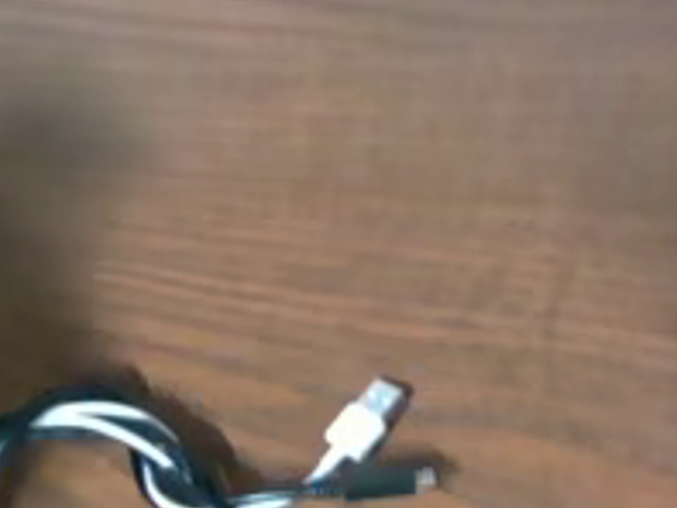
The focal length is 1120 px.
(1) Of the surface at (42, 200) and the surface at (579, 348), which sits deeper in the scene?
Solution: The surface at (42, 200).
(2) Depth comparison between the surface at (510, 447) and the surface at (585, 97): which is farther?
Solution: The surface at (585, 97).
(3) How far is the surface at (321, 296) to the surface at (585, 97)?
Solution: 4 inches.
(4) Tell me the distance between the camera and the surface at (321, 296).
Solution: 15 inches.
